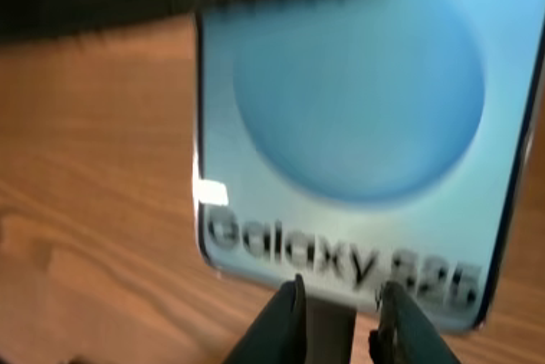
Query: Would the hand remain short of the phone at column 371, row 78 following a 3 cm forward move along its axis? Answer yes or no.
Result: No
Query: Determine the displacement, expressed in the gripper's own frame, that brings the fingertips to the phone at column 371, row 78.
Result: 0.6 cm right, then 4.2 cm up, then 1.8 cm forward
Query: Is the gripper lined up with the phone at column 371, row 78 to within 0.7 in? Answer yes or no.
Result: No
